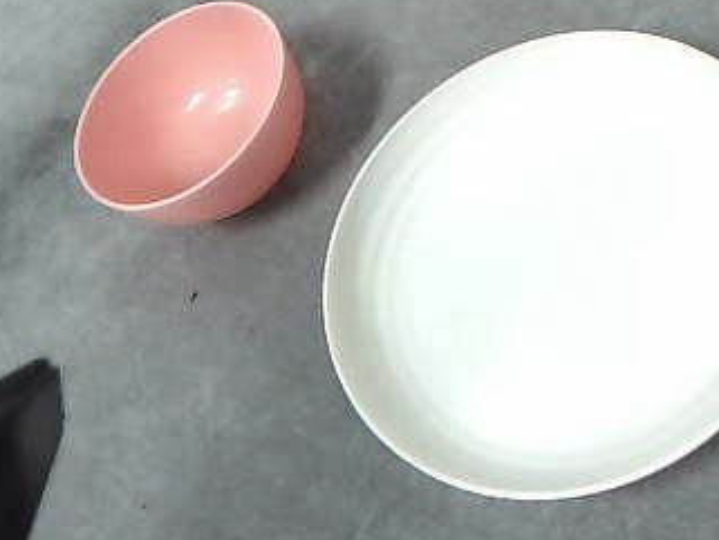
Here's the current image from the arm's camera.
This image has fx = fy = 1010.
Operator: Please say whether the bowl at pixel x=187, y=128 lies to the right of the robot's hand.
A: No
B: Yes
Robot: A
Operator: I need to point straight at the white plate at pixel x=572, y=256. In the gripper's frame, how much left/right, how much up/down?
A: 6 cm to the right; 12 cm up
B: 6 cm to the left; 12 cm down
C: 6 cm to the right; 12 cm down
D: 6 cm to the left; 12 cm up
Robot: C
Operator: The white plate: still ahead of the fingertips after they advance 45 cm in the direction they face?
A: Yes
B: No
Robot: B
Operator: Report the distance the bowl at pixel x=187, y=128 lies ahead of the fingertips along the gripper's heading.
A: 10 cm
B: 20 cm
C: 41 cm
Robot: C
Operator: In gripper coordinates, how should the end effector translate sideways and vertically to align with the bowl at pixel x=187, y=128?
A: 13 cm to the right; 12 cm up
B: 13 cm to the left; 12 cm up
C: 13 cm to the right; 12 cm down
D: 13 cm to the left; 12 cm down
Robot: D
